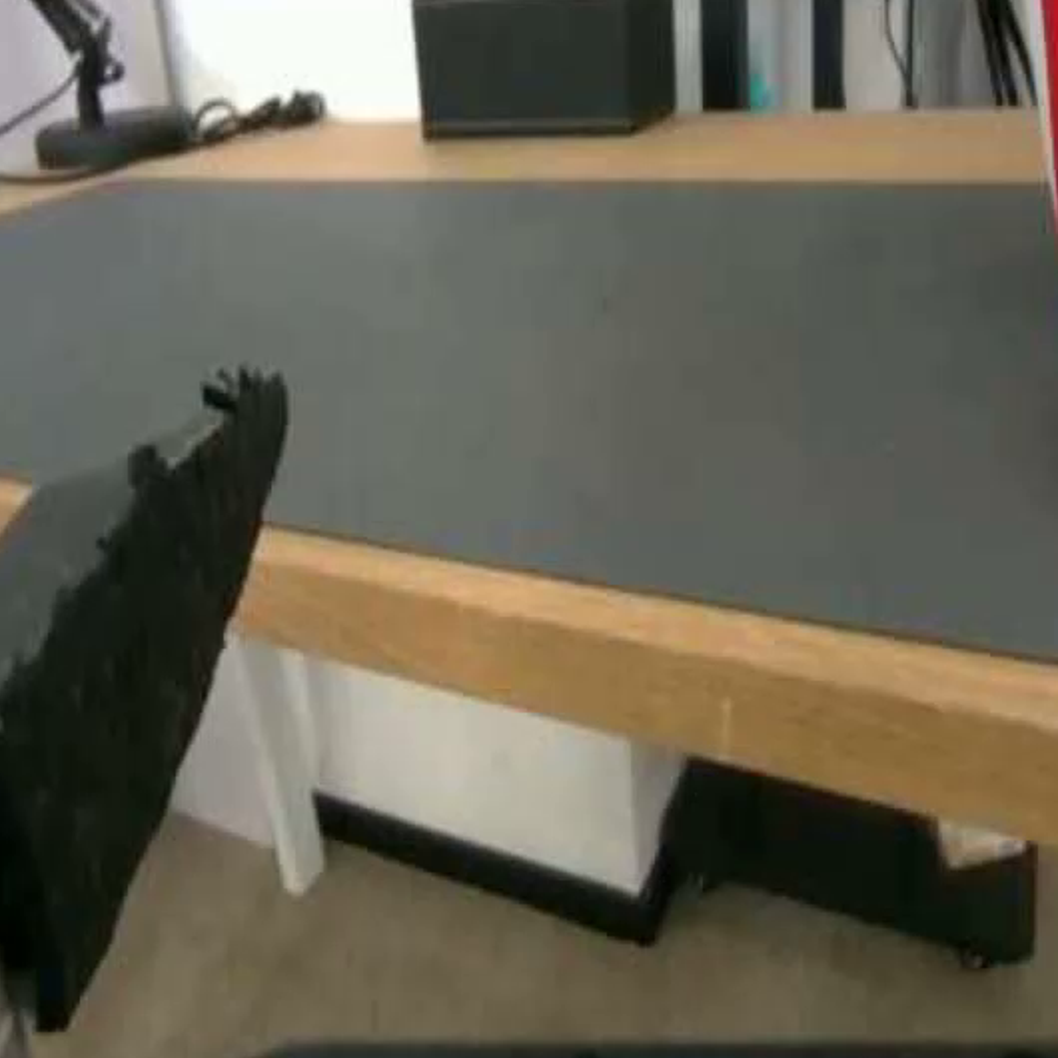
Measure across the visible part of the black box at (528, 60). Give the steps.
Real size: about 22.5 cm
Edge pixels: (419, 70), (674, 48)
Size in pixels = sqrt((674 - 419)^2 + (70 - 48)^2) = 256 px
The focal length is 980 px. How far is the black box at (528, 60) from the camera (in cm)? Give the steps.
Distance from the camera = focal length * real size / size in pixels = 980 * 22.5 / 256 = 86.1 cm
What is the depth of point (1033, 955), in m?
1.12
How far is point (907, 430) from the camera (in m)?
0.32
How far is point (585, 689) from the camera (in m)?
0.26
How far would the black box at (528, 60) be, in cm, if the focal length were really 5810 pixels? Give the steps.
Distance from the camera = focal length * real size / size in pixels = 5810 * 22.5 / 256 = 510.6 cm
